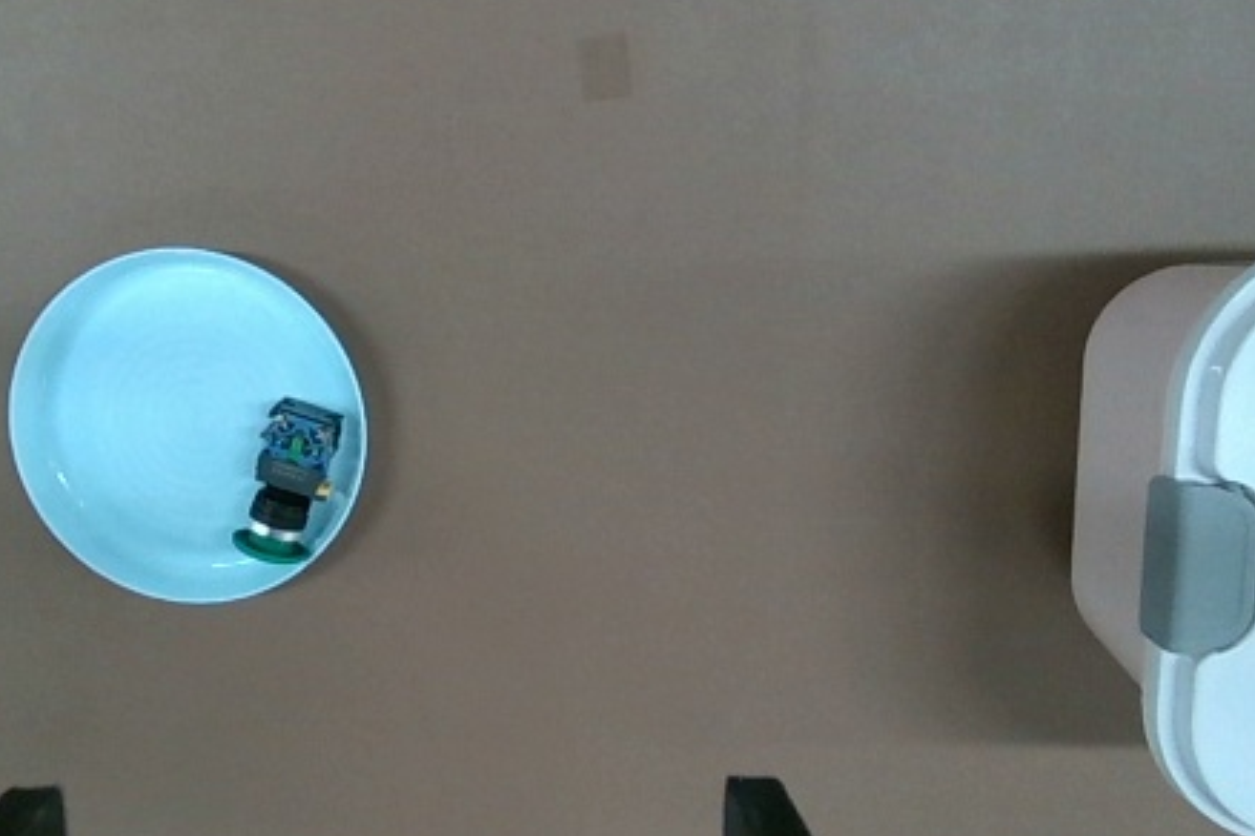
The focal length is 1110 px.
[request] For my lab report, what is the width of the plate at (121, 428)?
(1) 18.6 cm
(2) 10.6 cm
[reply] 1
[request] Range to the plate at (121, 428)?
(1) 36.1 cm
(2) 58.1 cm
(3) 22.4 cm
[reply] 2
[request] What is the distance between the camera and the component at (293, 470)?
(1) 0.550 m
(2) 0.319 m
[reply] 1
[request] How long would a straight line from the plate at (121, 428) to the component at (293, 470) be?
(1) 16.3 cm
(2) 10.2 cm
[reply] 2
